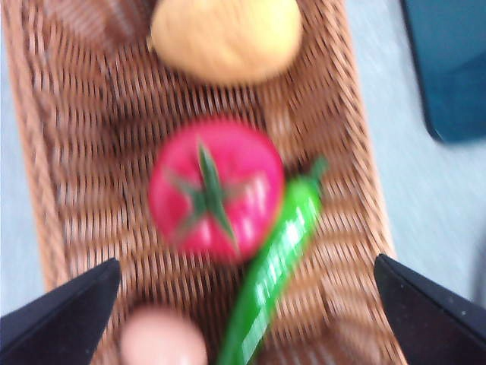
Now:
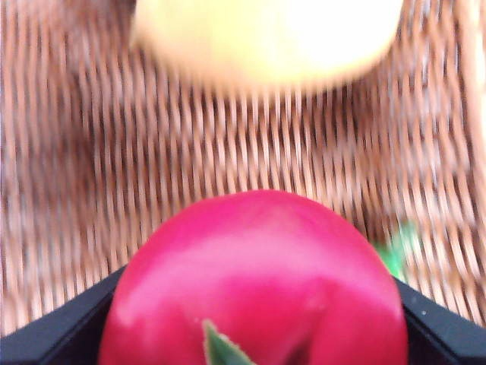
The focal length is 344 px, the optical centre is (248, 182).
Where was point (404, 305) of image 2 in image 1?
on the gripper
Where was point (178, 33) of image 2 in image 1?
[174, 46]
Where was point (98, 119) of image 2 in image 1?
[123, 109]
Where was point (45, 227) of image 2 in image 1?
[90, 170]
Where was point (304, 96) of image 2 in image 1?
[256, 92]
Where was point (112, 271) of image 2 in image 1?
[130, 210]
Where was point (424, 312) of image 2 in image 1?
on the gripper
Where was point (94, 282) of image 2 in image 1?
[118, 215]
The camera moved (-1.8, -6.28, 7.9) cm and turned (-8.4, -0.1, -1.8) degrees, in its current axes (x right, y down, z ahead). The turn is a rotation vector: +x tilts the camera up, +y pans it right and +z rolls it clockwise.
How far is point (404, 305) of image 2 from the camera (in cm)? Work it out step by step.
Match in image 1: it moves with the camera, so can't triangulate
Depth by eye ≈ 8.6 cm
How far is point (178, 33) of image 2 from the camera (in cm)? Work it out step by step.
Match in image 1: (174, 46)
Lens distortion: small
With the camera's turn undone = (174, 46) rotated by (8.4, 0.1, 1.8) degrees = (175, -19)
Parallax in y = -19 - 33 = -52 px
Pixels from centre = -19 - 182 = -201 px
Depth = (focal length * move down - pixels from centre * move ahead) / parallax = (344 * (-6.28) - (-201) * 7.9) / (-52) = (-2160.32 - (-1587.9)) / (-52) = -572.42 / (-52) = 11.0 cm
